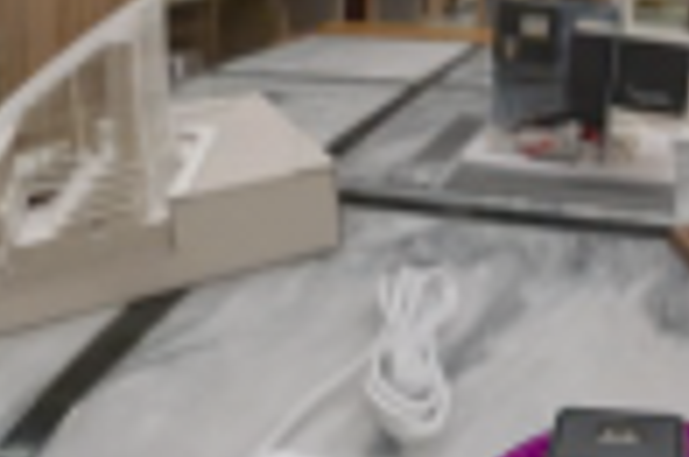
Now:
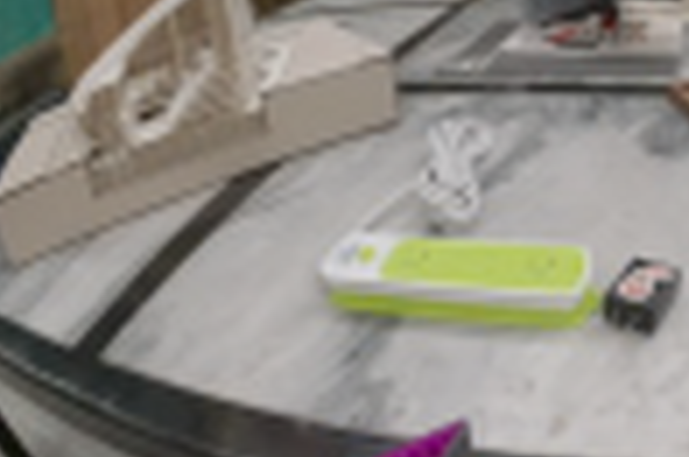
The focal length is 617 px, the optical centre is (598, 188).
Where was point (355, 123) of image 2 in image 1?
[283, 247]
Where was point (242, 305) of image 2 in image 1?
out of view
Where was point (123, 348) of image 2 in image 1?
out of view
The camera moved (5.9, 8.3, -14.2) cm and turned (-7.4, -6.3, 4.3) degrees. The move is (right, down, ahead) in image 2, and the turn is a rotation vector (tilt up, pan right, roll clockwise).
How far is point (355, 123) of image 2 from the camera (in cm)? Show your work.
Same point in image 1: (283, 247)
Lens distortion: too large to triangulate
Depth by eye ~ 69.3 cm
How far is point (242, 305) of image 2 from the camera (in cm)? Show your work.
Same point in image 1: out of view, so can't triangulate
Depth by eye ~ 42.3 cm
